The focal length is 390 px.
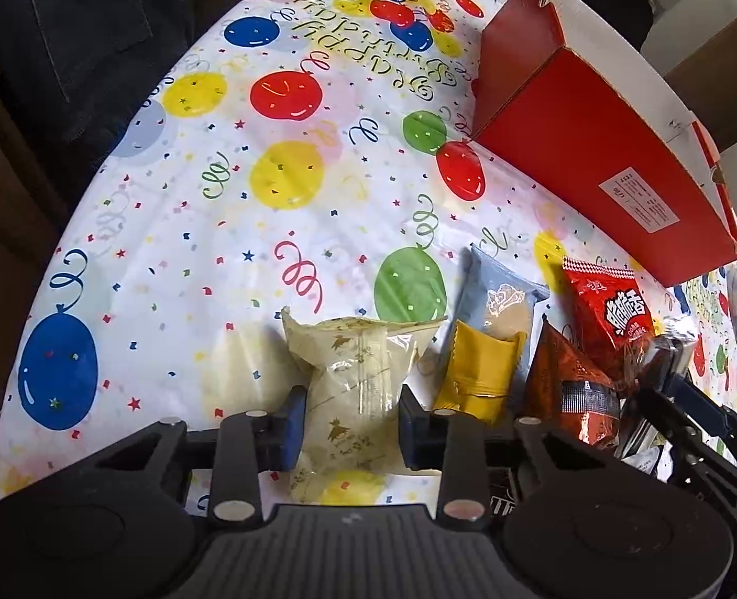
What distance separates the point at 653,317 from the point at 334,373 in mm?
340

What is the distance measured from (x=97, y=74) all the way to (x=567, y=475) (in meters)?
0.474

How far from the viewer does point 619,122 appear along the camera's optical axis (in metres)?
0.204

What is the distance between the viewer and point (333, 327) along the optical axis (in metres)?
0.153

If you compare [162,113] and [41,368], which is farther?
[162,113]

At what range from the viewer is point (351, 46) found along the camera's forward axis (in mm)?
262

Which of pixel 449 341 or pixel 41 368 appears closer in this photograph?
pixel 41 368

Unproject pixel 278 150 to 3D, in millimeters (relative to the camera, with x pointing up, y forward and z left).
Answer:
(86, 210, 51)

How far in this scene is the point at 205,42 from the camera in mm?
216

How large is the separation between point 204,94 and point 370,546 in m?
0.246

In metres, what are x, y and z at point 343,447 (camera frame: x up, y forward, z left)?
(-0.053, 0.134, 0.009)

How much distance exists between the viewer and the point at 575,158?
0.250 meters

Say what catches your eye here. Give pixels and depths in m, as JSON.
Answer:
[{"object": "yellow packet", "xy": [480, 372], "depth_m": 0.185}, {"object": "cream snack packet", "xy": [354, 372], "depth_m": 0.141}, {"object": "pale blue packet", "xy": [506, 293], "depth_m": 0.216}, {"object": "balloon tablecloth", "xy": [276, 173], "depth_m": 0.205}, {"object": "red packet", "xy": [611, 309], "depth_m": 0.245}]

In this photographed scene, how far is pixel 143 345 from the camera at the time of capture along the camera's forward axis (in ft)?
0.506

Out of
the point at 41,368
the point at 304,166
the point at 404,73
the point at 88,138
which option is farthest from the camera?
the point at 88,138

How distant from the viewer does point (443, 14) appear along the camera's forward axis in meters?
0.336

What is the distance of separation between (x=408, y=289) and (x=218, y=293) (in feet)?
0.329

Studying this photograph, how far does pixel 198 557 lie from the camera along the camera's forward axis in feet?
0.153
